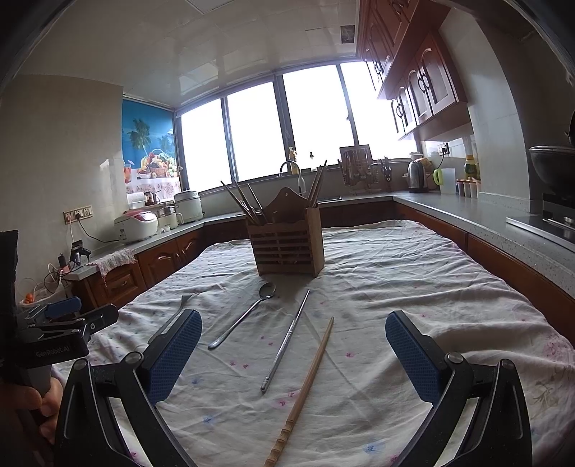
1. What's farther from the viewpoint: the spot at (291,205) or the spot at (258,338)? Use a full sentence.
From the camera's viewpoint, the farther of the spot at (291,205) and the spot at (258,338) is the spot at (291,205).
2. Check whether the distance from the camera to the spot at (272,161) exceeds 3 feet.
Yes.
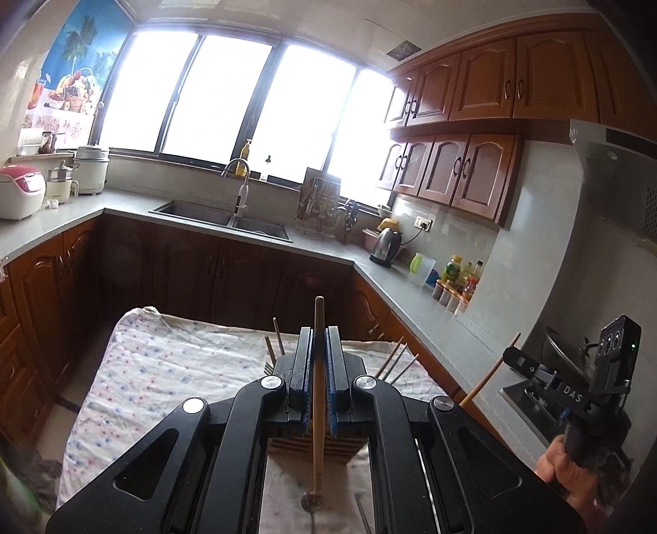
3. What's farther from the viewpoint: the spot at (398,189) or the spot at (291,394)? Use a full sentence.
From the camera's viewpoint, the farther of the spot at (398,189) and the spot at (291,394) is the spot at (398,189).
4. Check whether the distance from the camera to the spot at (128,390) exceeds 0.4 feet.
Yes.
